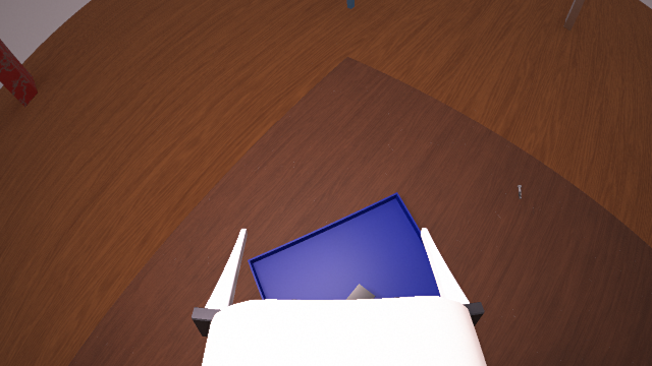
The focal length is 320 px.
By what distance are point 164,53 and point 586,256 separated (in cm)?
230.5

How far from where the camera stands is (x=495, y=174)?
52.3 centimetres

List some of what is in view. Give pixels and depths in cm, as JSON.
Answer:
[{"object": "tray", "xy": [350, 258], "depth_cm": 48.1}]

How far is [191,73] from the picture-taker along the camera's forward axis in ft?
5.409

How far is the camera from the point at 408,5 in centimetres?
176.5

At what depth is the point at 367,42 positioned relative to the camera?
5.280 feet

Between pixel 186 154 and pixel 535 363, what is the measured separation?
147.4 cm

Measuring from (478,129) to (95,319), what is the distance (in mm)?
1572

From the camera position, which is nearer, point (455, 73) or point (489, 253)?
point (489, 253)

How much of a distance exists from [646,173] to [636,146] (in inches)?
6.66

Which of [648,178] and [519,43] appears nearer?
[648,178]

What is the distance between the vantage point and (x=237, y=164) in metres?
0.586

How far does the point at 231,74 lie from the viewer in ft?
5.229

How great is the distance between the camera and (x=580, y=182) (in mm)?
1113

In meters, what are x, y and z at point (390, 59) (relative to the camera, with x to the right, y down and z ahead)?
(0.336, -0.643, 1.529)

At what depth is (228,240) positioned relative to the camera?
517 mm

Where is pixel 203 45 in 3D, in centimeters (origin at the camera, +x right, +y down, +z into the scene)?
(-78.0, -87.7, 177.0)

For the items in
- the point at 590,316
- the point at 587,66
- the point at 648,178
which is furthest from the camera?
the point at 587,66
